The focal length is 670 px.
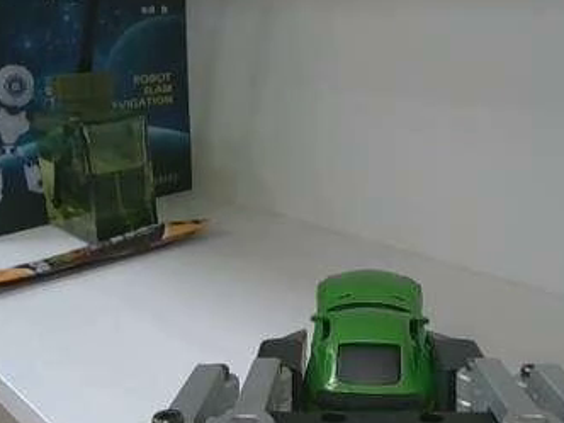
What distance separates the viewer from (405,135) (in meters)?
0.404

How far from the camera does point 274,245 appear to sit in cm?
45.3

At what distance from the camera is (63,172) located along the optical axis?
1.580 ft

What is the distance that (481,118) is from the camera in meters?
0.360

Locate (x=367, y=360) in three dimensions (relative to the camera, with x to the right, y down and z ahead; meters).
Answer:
(0.025, 0.043, 0.189)

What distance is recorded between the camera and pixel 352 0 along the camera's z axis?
41.0 cm

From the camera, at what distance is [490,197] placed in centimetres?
36.8

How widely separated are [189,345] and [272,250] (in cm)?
12.9

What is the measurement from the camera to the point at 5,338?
0.348 m

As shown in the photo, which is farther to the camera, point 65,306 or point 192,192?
point 192,192

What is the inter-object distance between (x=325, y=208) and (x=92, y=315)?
0.181m

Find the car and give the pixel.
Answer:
(371, 330)

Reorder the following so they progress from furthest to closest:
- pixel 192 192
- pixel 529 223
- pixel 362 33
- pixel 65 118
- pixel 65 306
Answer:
pixel 192 192
pixel 65 118
pixel 362 33
pixel 65 306
pixel 529 223

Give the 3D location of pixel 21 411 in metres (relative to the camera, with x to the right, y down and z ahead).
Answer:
(-0.113, 0.087, 0.300)

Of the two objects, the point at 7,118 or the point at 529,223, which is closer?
the point at 529,223

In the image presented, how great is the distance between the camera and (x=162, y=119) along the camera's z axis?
0.564 metres

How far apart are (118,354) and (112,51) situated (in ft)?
0.911

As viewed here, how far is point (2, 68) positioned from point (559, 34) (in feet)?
1.212
